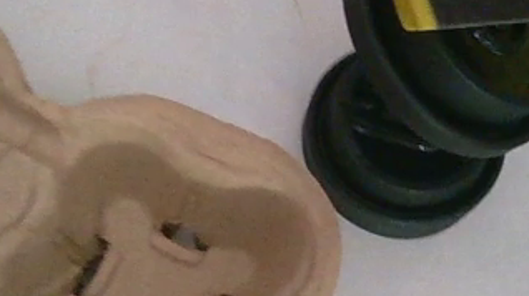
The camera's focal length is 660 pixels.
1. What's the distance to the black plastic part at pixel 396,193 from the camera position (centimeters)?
26.7 centimeters
